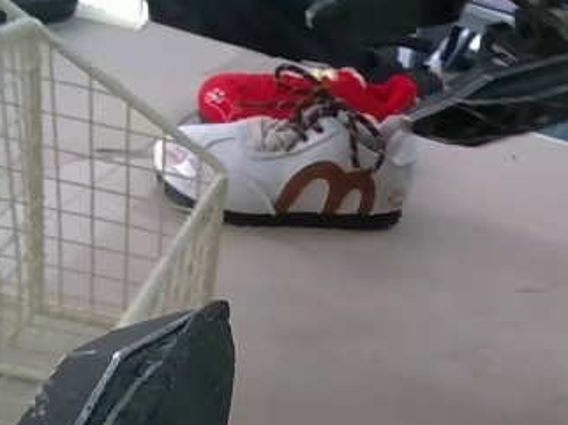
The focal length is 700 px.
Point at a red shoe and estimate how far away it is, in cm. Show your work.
Pixel: (233, 97)
Edges: (200, 94), (415, 91)
Apparent size = sqrt((415 - 200)^2 + (94 - 91)^2) = 215 px
Physical size: about 14.8 cm
Distance = focal length * physical size / apparent size = 700 * 14.8 / 215 = 48.2 cm
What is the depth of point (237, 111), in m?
0.48
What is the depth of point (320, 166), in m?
0.42
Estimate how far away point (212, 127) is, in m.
0.43
